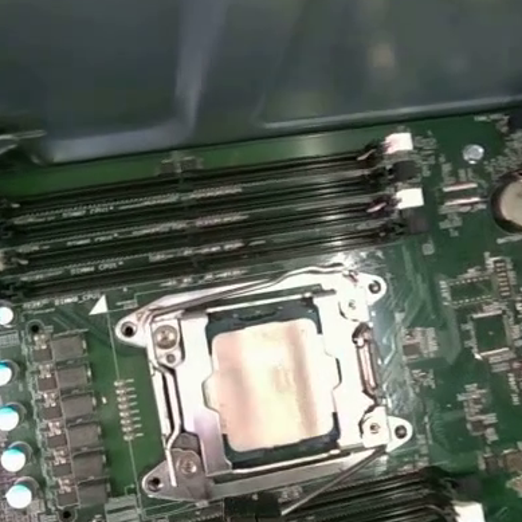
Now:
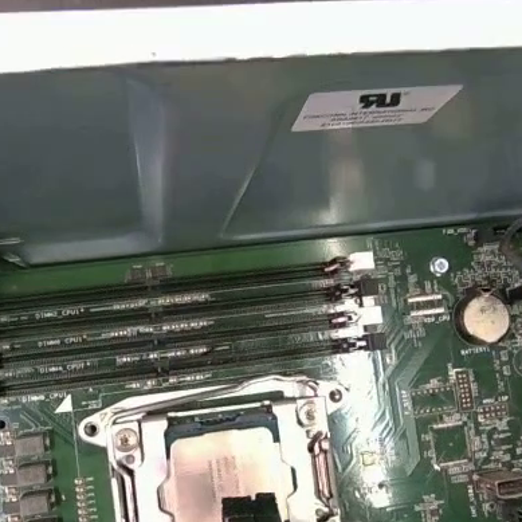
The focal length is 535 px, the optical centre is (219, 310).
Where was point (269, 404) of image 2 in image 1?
[309, 296]
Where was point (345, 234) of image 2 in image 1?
[377, 122]
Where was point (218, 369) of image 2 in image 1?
[254, 264]
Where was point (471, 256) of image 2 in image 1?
[505, 144]
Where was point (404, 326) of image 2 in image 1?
[439, 216]
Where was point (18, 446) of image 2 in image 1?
[54, 349]
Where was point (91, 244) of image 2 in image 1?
[118, 136]
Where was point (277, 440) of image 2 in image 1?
[319, 332]
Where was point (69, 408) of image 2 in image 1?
[104, 309]
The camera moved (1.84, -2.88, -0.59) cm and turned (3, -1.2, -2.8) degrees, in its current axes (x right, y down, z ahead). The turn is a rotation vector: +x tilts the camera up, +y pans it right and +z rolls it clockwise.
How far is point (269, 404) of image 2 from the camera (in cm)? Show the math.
Match in image 1: (309, 296)
Lens distortion: small
With the camera's turn undone = (309, 296) rotated by (-3, 1.2, 2.8) degrees = (320, 329)
Shift in y = 329 - 404 = -75 px
Pixels from centre = 329 - 310 = 19 px
Depth = (focal length * move down - pixels from centre * move ahead) / shift = (535 * (-2.88) - 19 * (-0.59)) / (-75) = (-1540.8 - (-11.21)) / (-75) = -1529.59 / (-75) = 20.4 cm
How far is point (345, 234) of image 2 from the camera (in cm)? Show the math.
Match in image 1: (377, 122)
Lens distortion: small
With the camera's turn undone = (377, 122) rotated by (-3, 1.2, 2.8) degrees = (395, 160)
Shift in y = 160 - 234 = -74 px
Pixels from centre = 160 - 310 = -150 px
Depth = (focal length * move down - pixels from centre * move ahead) / shift = (535 * (-2.88) - (-150) * (-0.59)) / (-74) = (-1540.8 - 88.5) / (-74) = -1629.3 / (-74) = 22.0 cm
